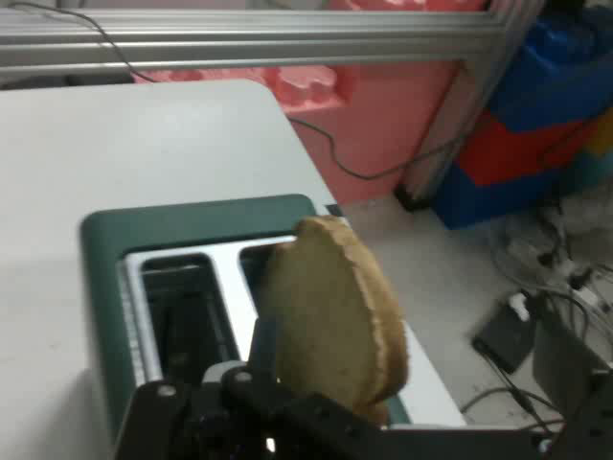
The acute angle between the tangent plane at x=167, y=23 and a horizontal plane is 2°.
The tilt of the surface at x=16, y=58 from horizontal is 87°.
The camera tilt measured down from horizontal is 47°.
